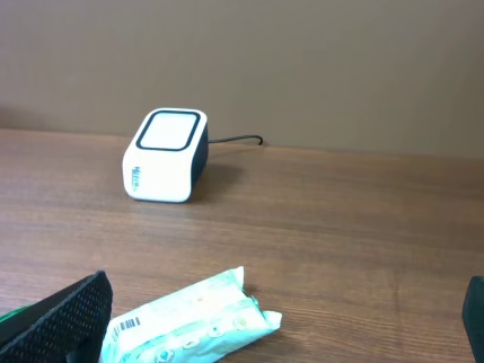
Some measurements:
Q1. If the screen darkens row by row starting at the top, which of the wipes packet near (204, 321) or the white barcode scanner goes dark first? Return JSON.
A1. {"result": "the white barcode scanner"}

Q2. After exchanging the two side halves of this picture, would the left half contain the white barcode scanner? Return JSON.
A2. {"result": "no"}

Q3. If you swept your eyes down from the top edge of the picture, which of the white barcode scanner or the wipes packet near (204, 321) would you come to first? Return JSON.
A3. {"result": "the white barcode scanner"}

